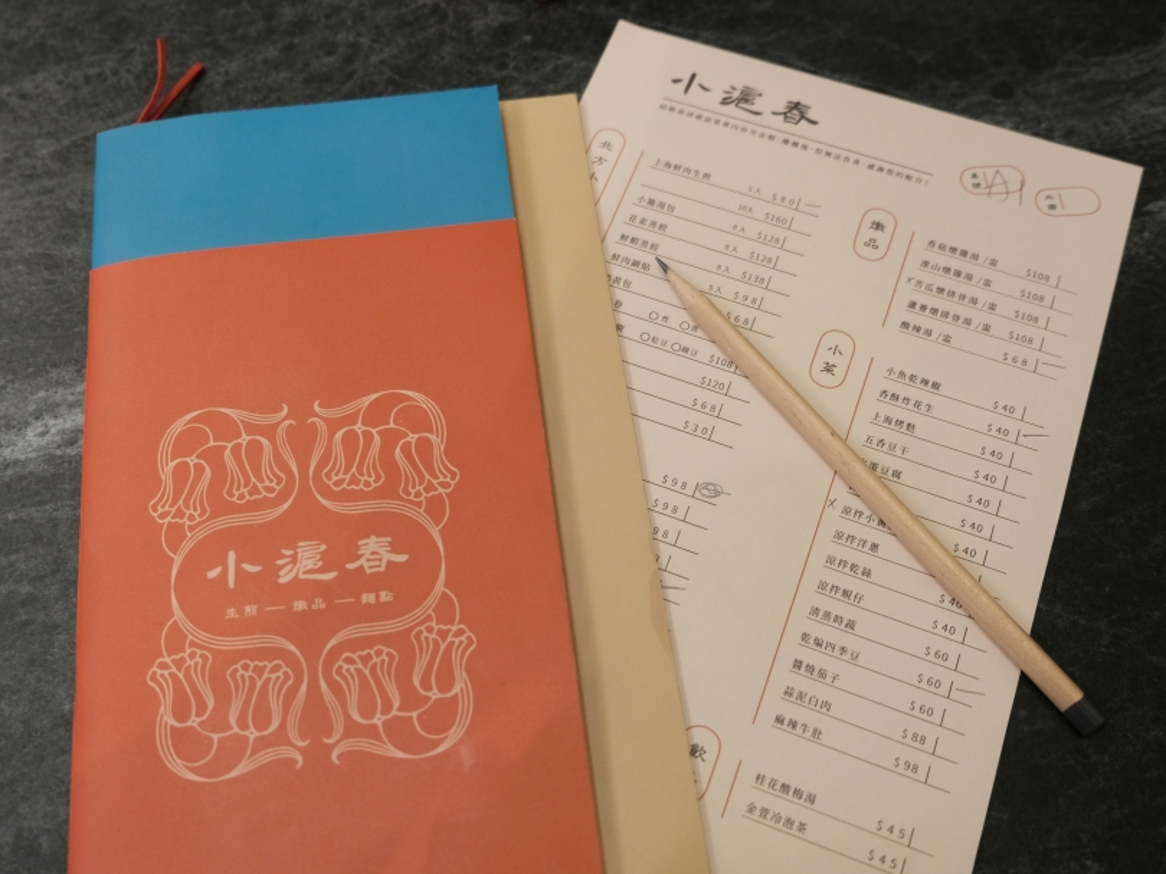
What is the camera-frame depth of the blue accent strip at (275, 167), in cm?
35.8
